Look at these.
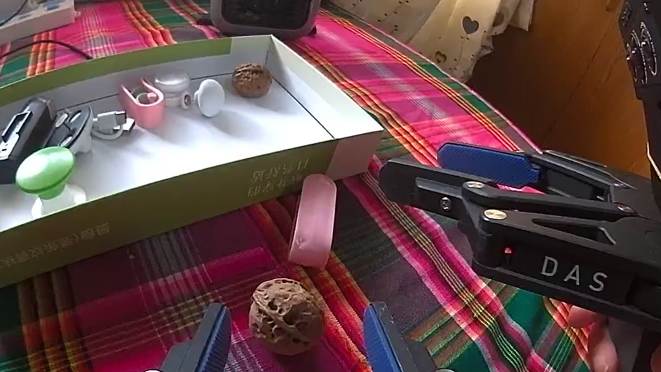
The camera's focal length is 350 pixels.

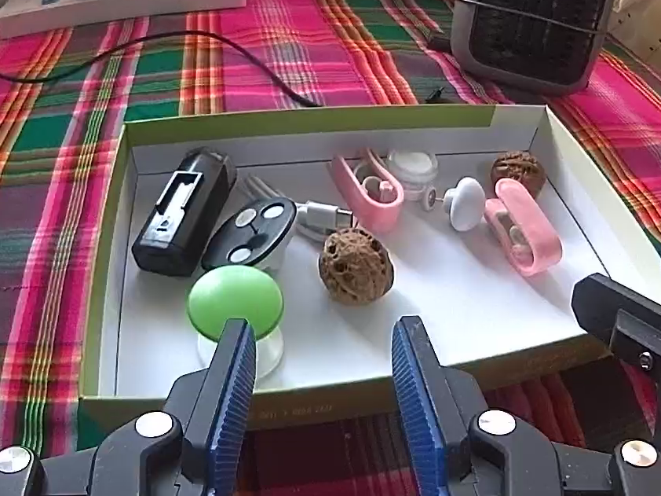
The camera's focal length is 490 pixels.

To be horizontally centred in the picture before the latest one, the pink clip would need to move right.
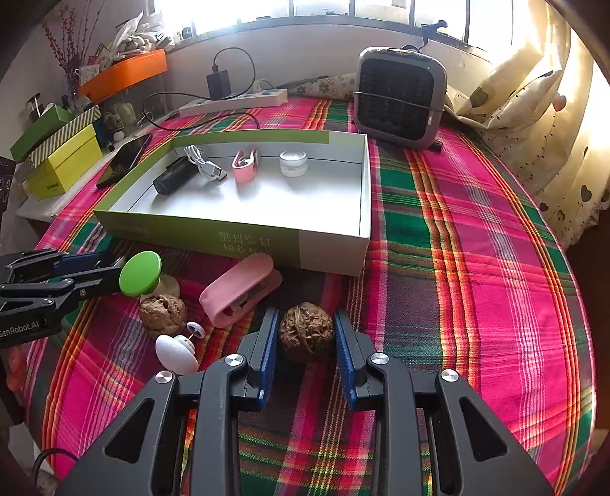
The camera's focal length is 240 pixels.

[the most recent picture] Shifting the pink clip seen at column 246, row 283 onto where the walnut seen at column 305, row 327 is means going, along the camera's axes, 3.1 cm right, 1.9 cm down and 1.6 cm back.
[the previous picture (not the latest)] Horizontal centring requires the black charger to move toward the right.
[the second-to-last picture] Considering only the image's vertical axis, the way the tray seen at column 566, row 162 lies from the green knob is up.
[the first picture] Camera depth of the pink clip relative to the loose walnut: farther.
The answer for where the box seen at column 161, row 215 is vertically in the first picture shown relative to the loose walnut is up.
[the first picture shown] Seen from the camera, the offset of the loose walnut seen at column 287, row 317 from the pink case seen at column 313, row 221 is 1.2 cm left, 3.6 cm down and 3.6 cm back.
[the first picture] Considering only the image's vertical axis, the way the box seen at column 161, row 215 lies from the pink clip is down.
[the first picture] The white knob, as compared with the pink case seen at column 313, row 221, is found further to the left in the image.
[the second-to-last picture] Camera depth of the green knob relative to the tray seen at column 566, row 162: closer.
